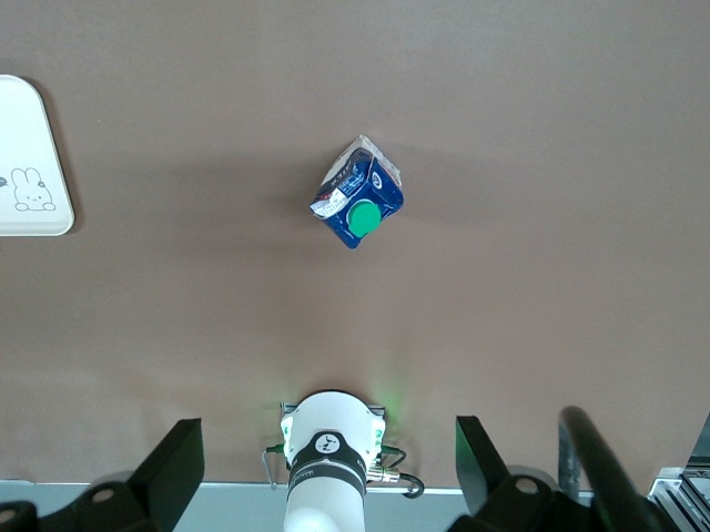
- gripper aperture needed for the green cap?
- Around 0.035 m.
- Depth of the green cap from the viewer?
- Around 0.422 m.
